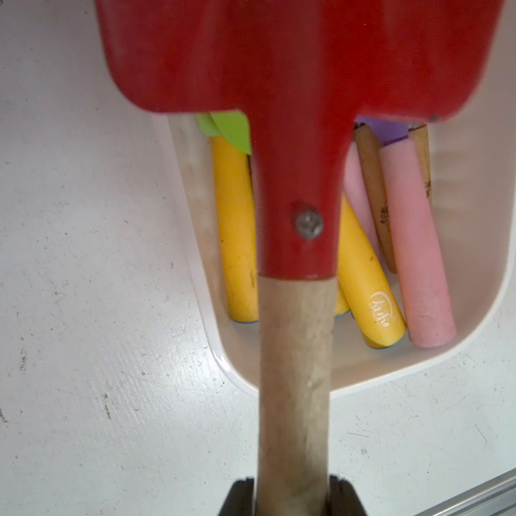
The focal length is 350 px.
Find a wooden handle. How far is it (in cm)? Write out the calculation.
Location: (284, 470)
Opposite edges: (259, 448), (327, 450)
Size in the image = sqrt((327 - 259)^2 + (450 - 448)^2) = 68 px
True size: about 1.5 cm
Depth = focal length * true size / size in the image = 350 * 1.5 / 68 = 7.7 cm
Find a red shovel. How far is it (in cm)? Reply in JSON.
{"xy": [308, 60], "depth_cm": 6.3}
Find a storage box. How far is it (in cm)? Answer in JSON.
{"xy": [476, 143], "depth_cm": 18.8}
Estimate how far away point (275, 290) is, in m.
0.076
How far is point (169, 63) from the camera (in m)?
0.066
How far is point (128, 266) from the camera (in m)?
0.198
